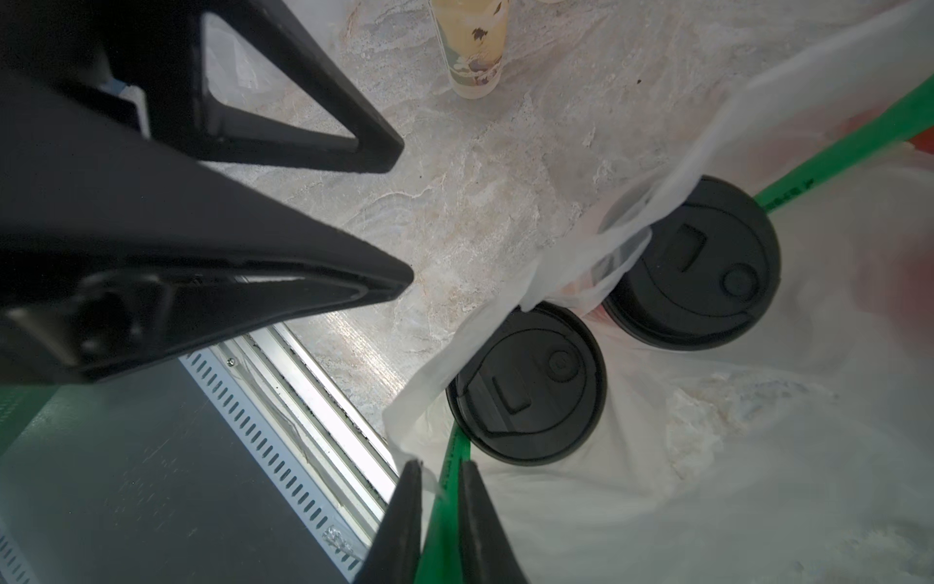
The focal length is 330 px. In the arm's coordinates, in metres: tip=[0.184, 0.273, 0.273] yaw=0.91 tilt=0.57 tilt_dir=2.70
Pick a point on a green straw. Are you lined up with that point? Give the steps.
Green straw: at (442, 532)
Going straight down, the gripper lands at: (470, 408)
Error right in the image ≈ 0.000 m
Error up in the image ≈ -0.006 m
Image right, in the arm's axes = (cos(yaw), sin(yaw)) = (cos(0.91), sin(0.91)) = (0.614, 0.790)
Image up, in the arm's axes = (-sin(yaw), cos(yaw)) = (-0.790, 0.614)
Move = error right * image right + error up * image up = 0.000 * (0.614, 0.790) + (-0.006) * (-0.790, 0.614) = (0.005, -0.004) m
Target = tip + move = (0.184, 0.273) + (0.005, -0.004) = (0.189, 0.269) m
Distance to move = sqrt(0.005^2 + (-0.004)^2) = 0.006 m
Lined up (within 0.02 m)? 0.006 < 0.02, so yes
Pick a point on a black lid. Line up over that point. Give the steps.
Black lid: at (527, 396)
Going straight down, the gripper lands at: (470, 408)
Error right in the image ≈ 0.030 m
Error up in the image ≈ 0.007 m
Image right, in the arm's axes = (cos(yaw), sin(yaw)) = (cos(0.91), sin(0.91)) = (0.614, 0.790)
Image up, in the arm's axes = (-sin(yaw), cos(yaw)) = (-0.790, 0.614)
Move = error right * image right + error up * image up = 0.030 * (0.614, 0.790) + 0.007 * (-0.790, 0.614) = (0.013, 0.028) m
Target = tip + move = (0.184, 0.273) + (0.013, 0.028) = (0.197, 0.301) m
Distance to move = sqrt(0.013^2 + 0.028^2) = 0.031 m
Lined up already (within 0.02 m)? 0.031 >= 0.02, so no
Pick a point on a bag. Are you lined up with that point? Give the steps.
Bag: at (754, 459)
Going straight down, the gripper lands at: (470, 408)
Error right in the image ≈ 0.261 m
Error up in the image ≈ -0.075 m
Image right, in the arm's axes = (cos(yaw), sin(yaw)) = (cos(0.91), sin(0.91)) = (0.614, 0.790)
Image up, in the arm's axes = (-sin(yaw), cos(yaw)) = (-0.790, 0.614)
Move = error right * image right + error up * image up = 0.261 * (0.614, 0.790) + (-0.075) * (-0.790, 0.614) = (0.220, 0.160) m
Target = tip + move = (0.184, 0.273) + (0.220, 0.160) = (0.404, 0.433) m
Distance to move = sqrt(0.220^2 + 0.160^2) = 0.272 m
Lined up (within 0.02 m)? 0.272 >= 0.02, so no
